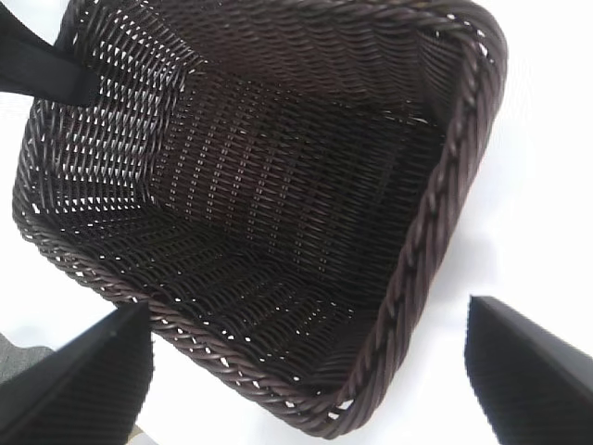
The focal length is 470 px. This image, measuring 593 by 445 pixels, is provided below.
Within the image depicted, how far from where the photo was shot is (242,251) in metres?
0.34

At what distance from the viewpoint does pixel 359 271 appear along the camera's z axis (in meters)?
0.31

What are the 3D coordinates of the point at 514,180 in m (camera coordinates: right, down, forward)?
(0.118, -0.018, 0.263)

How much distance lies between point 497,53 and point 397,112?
0.14m

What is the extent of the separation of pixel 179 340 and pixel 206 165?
18.1 cm

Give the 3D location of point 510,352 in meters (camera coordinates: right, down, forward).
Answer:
(0.044, 0.029, 0.100)

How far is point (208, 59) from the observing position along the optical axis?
38.7cm

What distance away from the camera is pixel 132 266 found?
296mm

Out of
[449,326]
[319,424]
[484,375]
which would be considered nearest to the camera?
[484,375]

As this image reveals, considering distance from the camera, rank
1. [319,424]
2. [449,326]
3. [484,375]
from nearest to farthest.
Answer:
[484,375] < [319,424] < [449,326]

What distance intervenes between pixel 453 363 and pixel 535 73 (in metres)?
0.17

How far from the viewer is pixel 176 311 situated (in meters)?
0.25

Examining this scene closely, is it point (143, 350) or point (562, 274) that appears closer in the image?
point (143, 350)

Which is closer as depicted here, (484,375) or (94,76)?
(484,375)

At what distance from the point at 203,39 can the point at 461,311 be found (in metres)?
0.25

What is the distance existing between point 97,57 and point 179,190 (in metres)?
0.12

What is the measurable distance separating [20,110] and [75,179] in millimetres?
218

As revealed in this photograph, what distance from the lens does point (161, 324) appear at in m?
0.24

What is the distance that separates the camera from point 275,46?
293 mm

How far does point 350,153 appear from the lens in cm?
32.5

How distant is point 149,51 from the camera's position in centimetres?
38.0

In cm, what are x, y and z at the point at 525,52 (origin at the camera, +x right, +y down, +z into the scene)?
(13.0, -9.2, 27.6)

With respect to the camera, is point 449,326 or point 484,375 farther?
point 449,326
